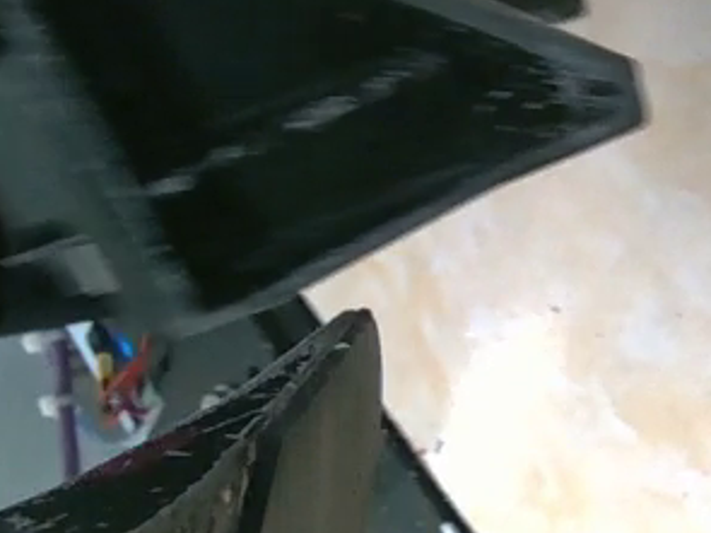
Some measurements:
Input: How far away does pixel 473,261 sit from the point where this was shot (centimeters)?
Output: About 30.6 centimetres.
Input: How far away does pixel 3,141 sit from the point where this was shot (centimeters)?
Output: About 16.7 centimetres.
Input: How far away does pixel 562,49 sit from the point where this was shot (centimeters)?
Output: About 16.1 centimetres.
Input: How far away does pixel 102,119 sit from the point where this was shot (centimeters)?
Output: About 15.7 centimetres.
